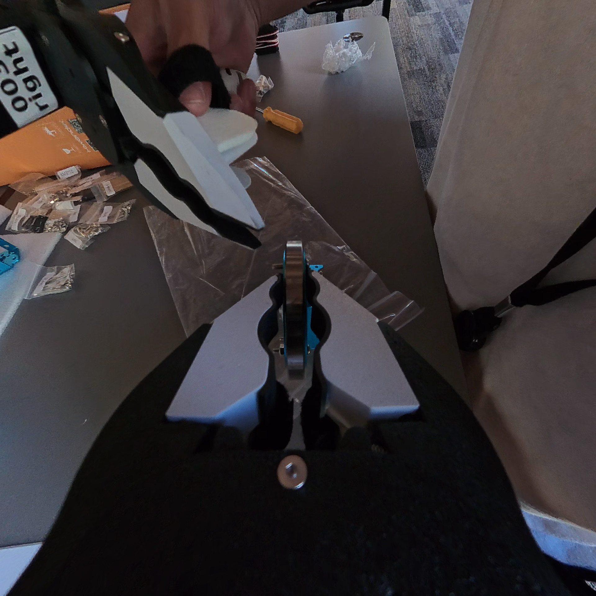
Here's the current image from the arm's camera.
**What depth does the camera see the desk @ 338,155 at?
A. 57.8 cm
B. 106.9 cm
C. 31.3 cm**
C

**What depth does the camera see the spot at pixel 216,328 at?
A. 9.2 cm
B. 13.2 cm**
A

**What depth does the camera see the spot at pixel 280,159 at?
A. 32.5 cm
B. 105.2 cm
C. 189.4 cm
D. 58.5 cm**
A

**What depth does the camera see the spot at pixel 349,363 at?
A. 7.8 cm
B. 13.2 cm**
A

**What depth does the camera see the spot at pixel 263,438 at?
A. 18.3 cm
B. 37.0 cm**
A

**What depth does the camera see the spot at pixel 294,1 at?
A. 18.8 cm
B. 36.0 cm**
A

